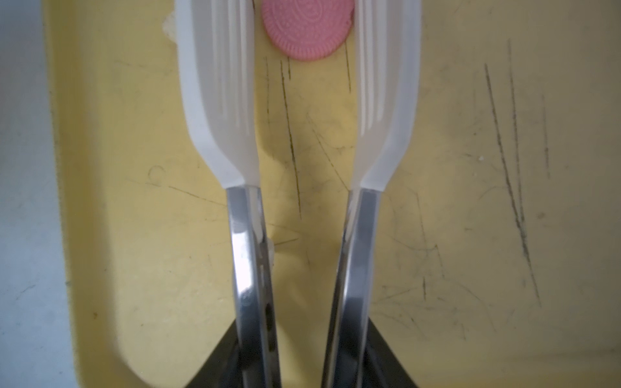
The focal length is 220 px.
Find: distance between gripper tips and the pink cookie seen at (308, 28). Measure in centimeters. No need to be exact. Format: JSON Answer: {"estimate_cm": 12}
